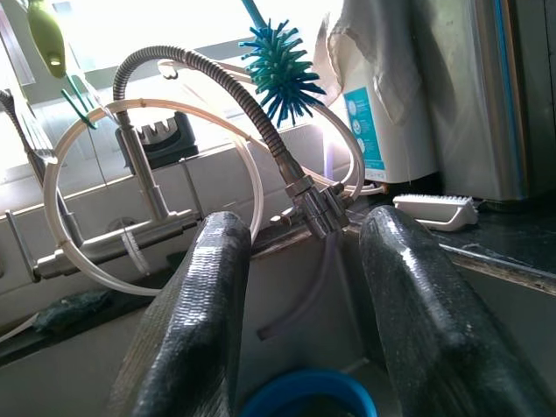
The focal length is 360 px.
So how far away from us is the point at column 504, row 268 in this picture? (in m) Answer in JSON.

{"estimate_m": 0.245}

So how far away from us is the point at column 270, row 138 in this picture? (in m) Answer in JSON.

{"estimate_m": 0.285}

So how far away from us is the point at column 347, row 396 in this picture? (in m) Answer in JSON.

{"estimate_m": 0.413}

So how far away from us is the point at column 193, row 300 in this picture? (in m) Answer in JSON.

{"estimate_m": 0.061}

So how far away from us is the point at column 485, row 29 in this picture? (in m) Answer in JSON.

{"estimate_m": 0.292}

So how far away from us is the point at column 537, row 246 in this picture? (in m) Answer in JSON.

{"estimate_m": 0.252}

